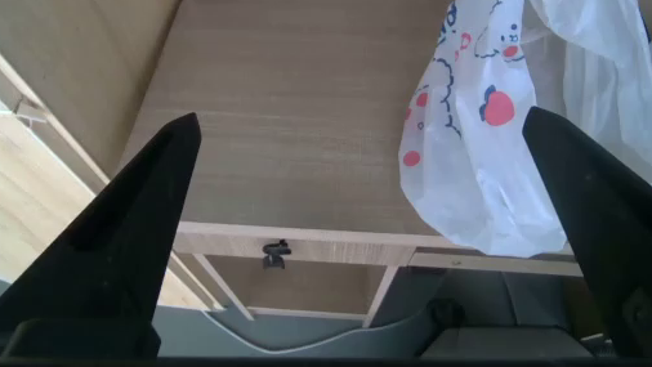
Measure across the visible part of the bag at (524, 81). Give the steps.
Actual span ~ 24.1 cm
Endpoints: (407, 114), (648, 48)
Span in the image = sqrt((648 - 407)**2 + (114 - 48)**2) = 250 px
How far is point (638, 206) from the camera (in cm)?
8.7
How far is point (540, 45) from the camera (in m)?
0.516
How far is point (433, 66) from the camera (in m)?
0.429
